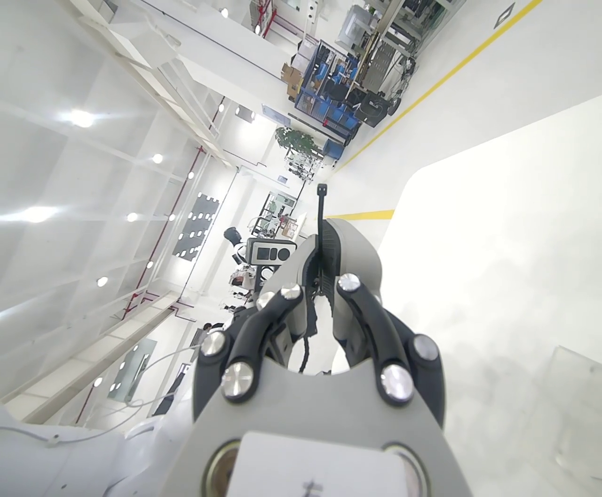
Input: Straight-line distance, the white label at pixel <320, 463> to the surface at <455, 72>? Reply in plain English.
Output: Measured point to point, the white label at pixel <320, 463> and the surface at <455, 72> are 274 centimeters apart.
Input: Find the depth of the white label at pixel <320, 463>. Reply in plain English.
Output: Along the camera's viewing axis, the white label at pixel <320, 463> is 4 centimeters out.
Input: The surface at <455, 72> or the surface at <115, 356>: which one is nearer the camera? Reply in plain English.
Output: Between the surface at <455, 72> and the surface at <115, 356>, the one closer to the camera is the surface at <455, 72>.
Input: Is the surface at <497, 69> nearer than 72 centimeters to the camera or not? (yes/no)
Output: No.
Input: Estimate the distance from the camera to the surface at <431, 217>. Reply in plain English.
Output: Seen from the camera, the surface at <431, 217> lies at a depth of 44 centimeters.
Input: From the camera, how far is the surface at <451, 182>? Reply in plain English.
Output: The camera sees the surface at <451, 182> at a depth of 43 centimeters.
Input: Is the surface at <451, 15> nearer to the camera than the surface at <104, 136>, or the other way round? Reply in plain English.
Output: Between the surface at <104, 136> and the surface at <451, 15>, the one more in the foreground is the surface at <451, 15>.
